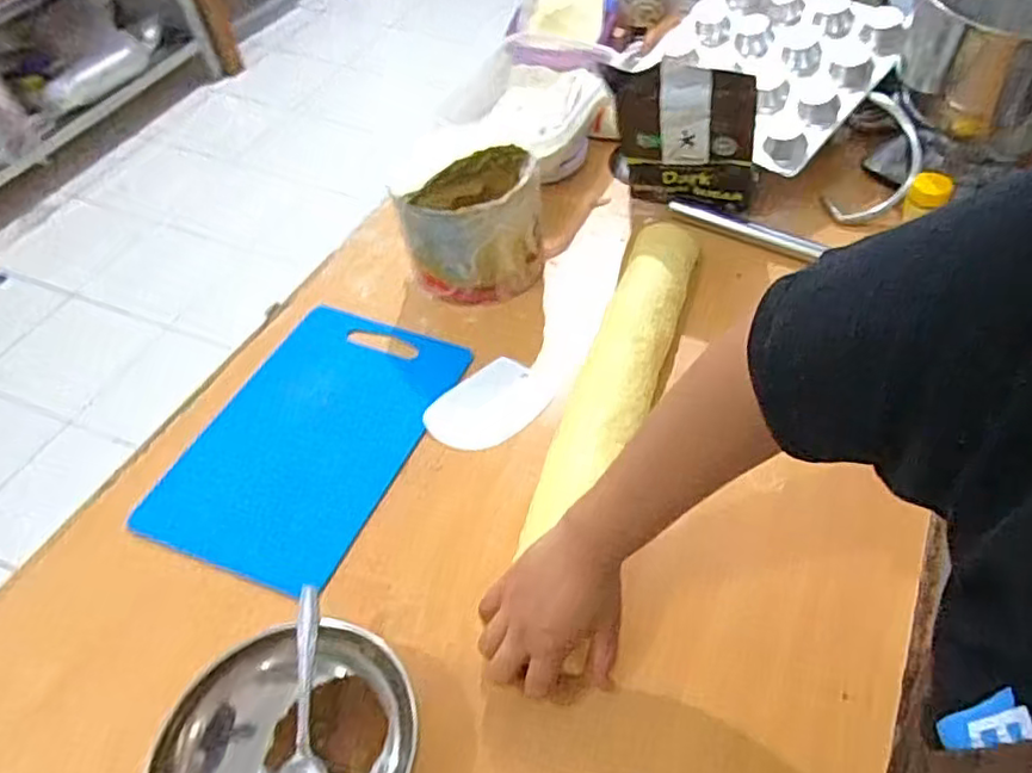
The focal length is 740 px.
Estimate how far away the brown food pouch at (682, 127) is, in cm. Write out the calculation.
Opposite edges: (683, 59), (683, 203)
Real span ≈ 16.5 cm
Span in the image = 203 - 59 = 144 px
Depth = focal length * real span / span in the image = 740 * 16.5 / 144 = 84.8 cm
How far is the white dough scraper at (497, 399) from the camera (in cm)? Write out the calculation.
Opposite edges: (441, 445), (539, 370)
Real span ≈ 12.4 cm
Span in the image = sqrt((539 - 441)^2 + (445 - 370)^2) = 123 px
Depth = focal length * real span / span in the image = 740 * 12.4 / 123 = 74.6 cm
